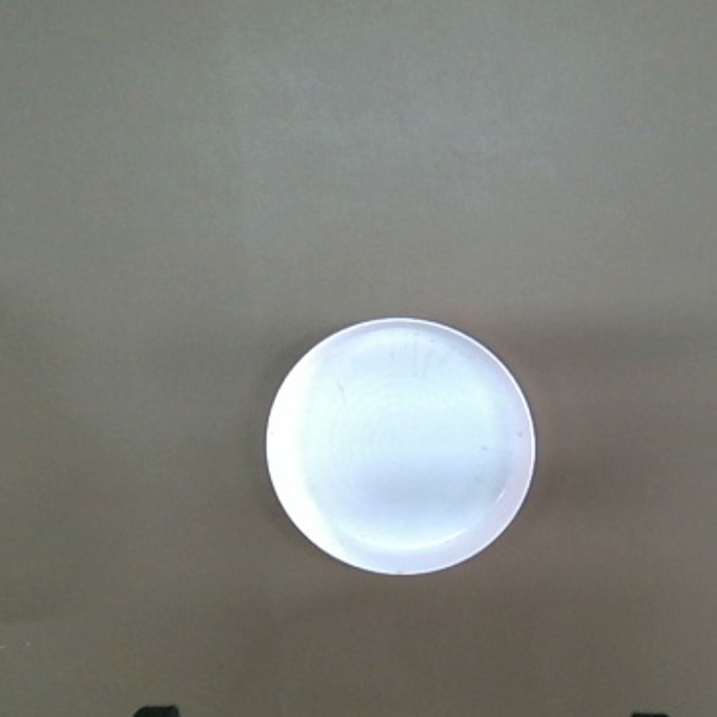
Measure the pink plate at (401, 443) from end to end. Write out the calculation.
True size ~ 18.6 cm
Opposite edges: (265, 446), (534, 446)
Size in pixels = 534 - 265 = 269 px
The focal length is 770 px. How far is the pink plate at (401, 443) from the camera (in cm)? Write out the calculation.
Distance from the camera = focal length * true size / size in pixels = 770 * 18.6 / 269 = 53.2 cm
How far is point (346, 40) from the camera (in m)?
0.471
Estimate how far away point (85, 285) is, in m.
0.509
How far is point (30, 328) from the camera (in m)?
0.516
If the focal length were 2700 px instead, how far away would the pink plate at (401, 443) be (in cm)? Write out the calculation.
Distance from the camera = focal length * true size / size in pixels = 2700 * 18.6 / 269 = 186.7 cm
